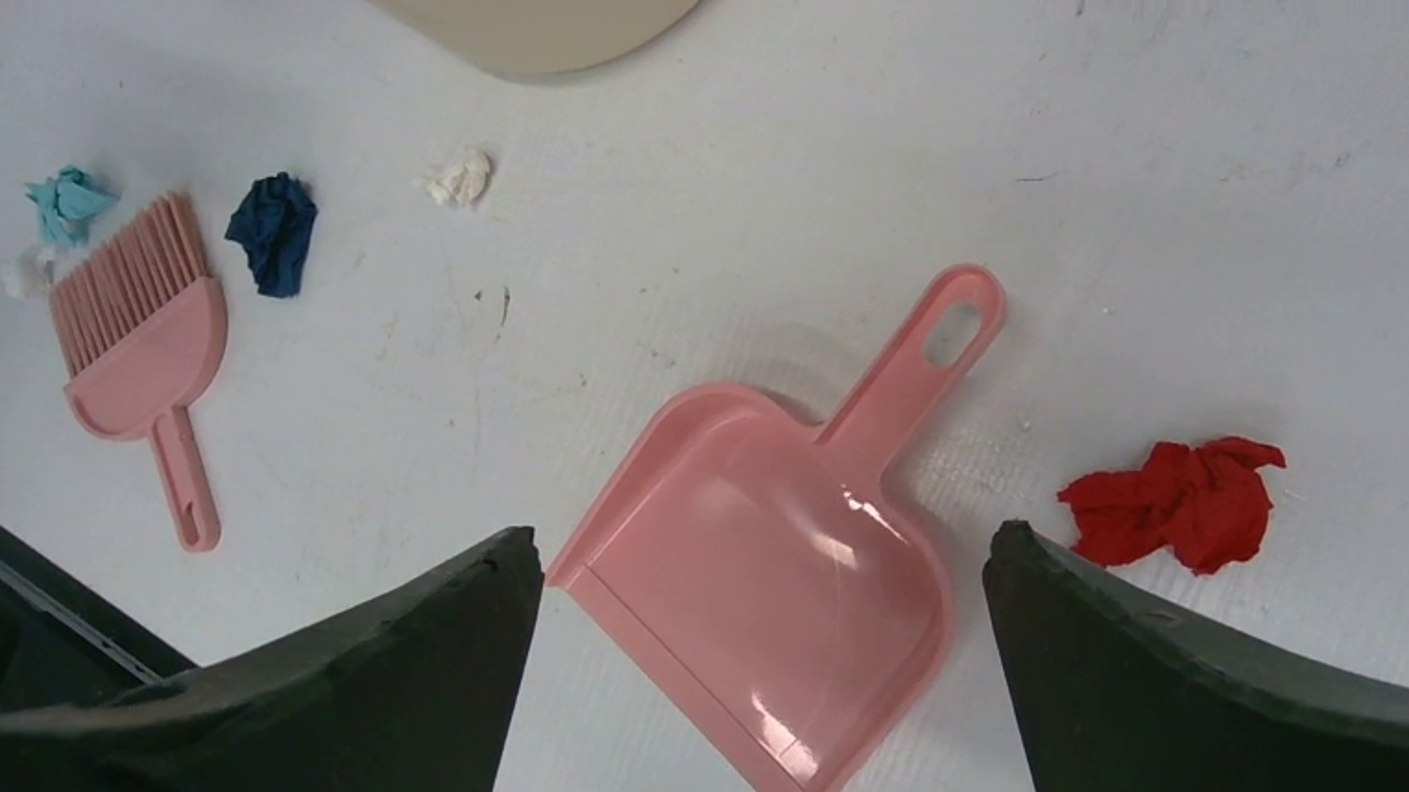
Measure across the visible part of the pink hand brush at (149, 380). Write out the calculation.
Actual span: about 16.9 cm
Edge pixels: (125, 228), (173, 521)
Span in pixels = sqrt((173 - 125)^2 + (521 - 228)^2) = 297 px
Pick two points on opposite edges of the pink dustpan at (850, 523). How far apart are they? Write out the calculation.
Actual span: about 12.4 cm
Edge pixels: (692, 390), (950, 608)
Span in pixels = sqrt((950 - 692)^2 + (608 - 390)^2) = 338 px
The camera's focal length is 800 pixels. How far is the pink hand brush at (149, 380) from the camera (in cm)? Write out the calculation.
Depth = focal length * actual span / span in pixels = 800 * 16.9 / 297 = 45.5 cm
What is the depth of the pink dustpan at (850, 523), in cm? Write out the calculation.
Depth = focal length * actual span / span in pixels = 800 * 12.4 / 338 = 29.3 cm
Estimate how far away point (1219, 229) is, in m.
0.269
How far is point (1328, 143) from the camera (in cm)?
26.0
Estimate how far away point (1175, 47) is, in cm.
27.8
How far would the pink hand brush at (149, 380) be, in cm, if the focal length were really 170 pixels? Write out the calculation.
Depth = focal length * actual span / span in pixels = 170 * 16.9 / 297 = 9.7 cm
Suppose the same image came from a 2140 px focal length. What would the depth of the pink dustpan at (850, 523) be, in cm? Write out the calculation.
Depth = focal length * actual span / span in pixels = 2140 * 12.4 / 338 = 78.5 cm
